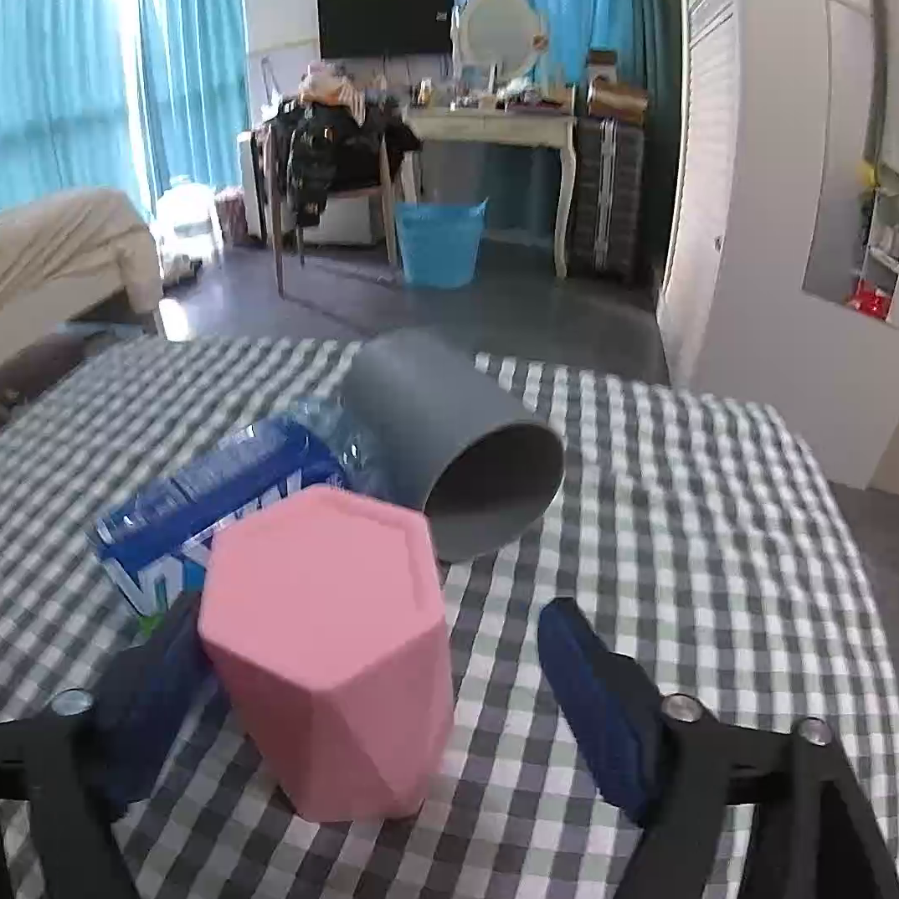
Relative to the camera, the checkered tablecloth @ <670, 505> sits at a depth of 23.3 centimeters.
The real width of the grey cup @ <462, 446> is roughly 5.9 centimeters.
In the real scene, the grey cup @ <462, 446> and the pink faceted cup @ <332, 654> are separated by 10.6 centimeters, point to point.
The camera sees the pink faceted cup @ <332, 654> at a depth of 8.4 centimeters.
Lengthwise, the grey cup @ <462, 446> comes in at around 11.5 centimeters.
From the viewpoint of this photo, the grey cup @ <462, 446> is 17.6 centimeters away.
